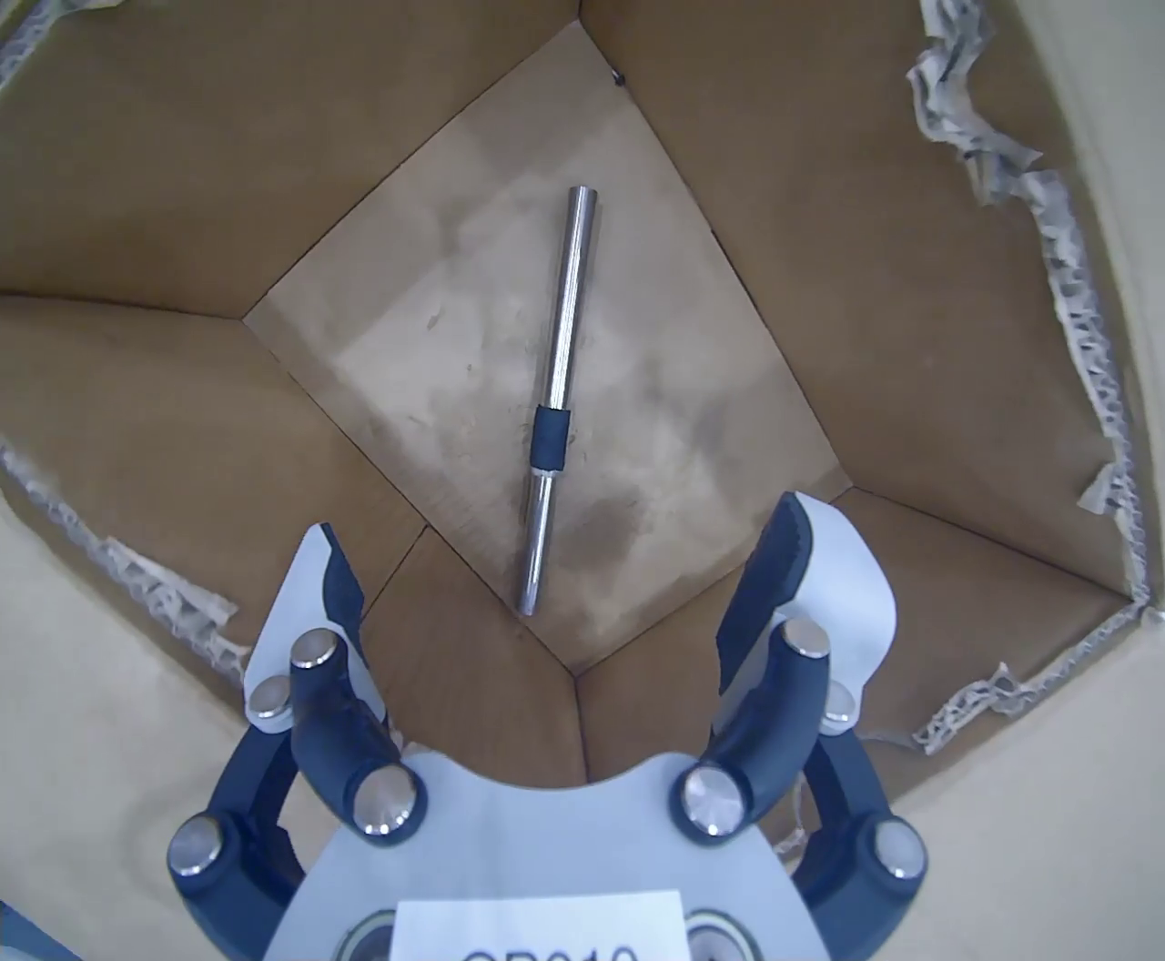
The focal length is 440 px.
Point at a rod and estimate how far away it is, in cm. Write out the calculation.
Pixel: (552, 419)
Edges: (525, 615), (584, 185)
Apparent size = sqrt((584 - 525)^2 + (615 - 185)^2) = 434 px
Physical size: about 23.5 cm
Distance = focal length * physical size / apparent size = 440 * 23.5 / 434 = 23.8 cm
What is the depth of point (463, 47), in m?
0.16
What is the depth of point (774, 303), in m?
0.22
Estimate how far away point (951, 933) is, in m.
0.14
